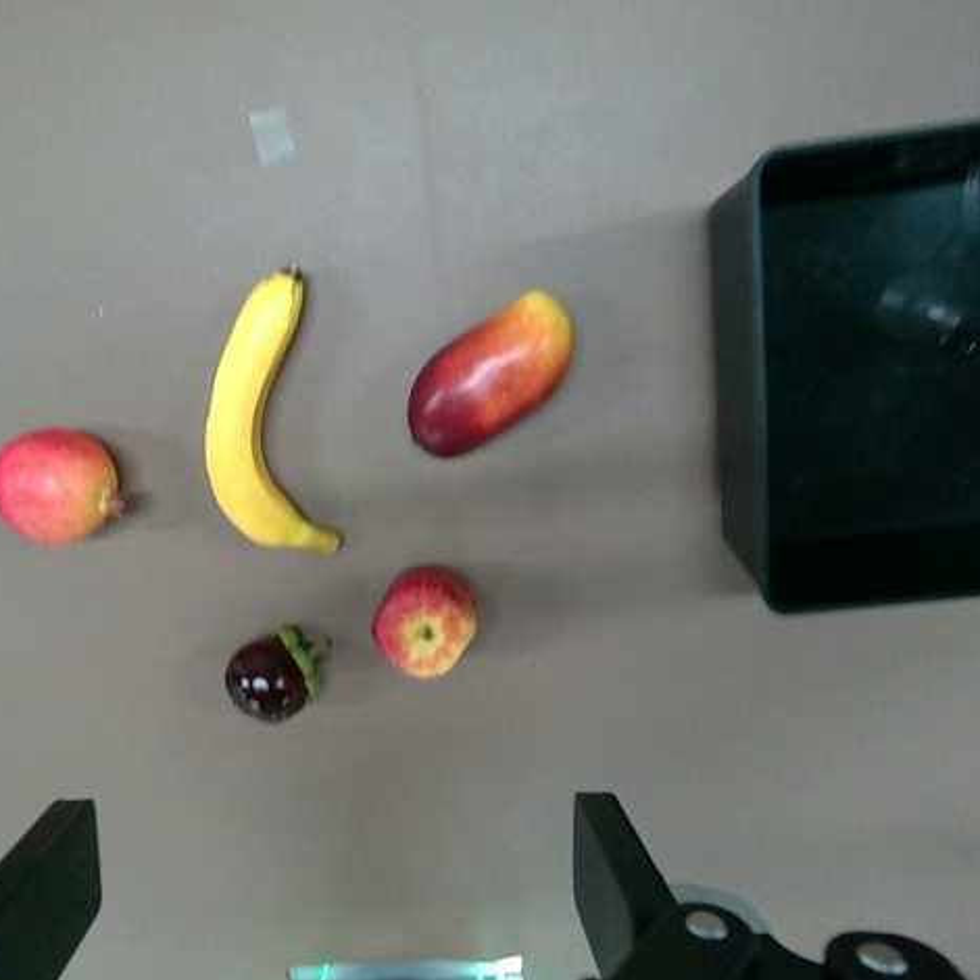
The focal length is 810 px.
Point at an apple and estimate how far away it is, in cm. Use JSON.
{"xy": [426, 620], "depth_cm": 52.5}
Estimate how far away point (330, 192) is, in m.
0.519
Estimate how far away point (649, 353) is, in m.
0.530
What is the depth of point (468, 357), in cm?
48.7
